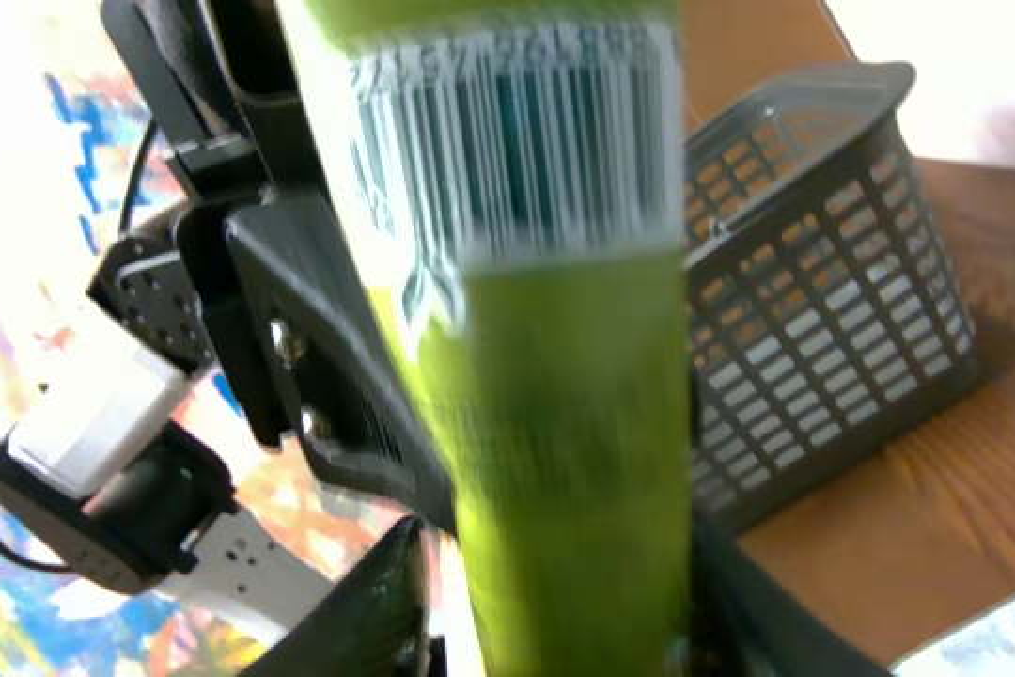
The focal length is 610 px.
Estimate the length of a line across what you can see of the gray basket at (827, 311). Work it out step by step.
Real size ≈ 36.4 cm
Edge pixels: (824, 69), (835, 473)
Apparent size = √((835 - 824)² + (473 - 69)²) = 404 px
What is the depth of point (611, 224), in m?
0.06
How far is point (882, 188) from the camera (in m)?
0.44
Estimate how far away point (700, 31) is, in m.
0.88
